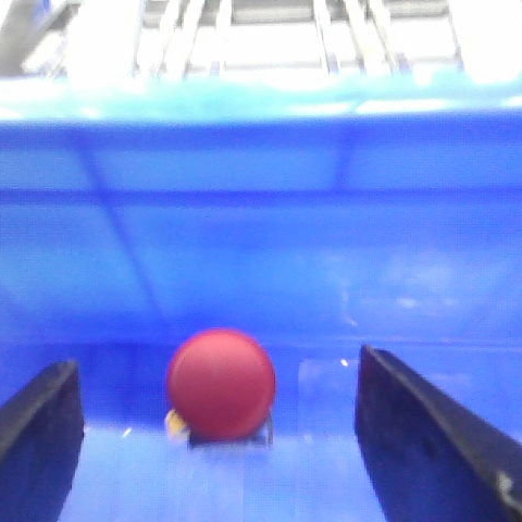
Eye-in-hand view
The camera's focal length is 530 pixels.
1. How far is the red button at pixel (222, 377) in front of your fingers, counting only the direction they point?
Around 5.6 centimetres
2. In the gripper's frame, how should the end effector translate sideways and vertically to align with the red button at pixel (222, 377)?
0.3 centimetres to the right, 3.4 centimetres down
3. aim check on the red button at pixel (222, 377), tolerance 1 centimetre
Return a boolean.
False
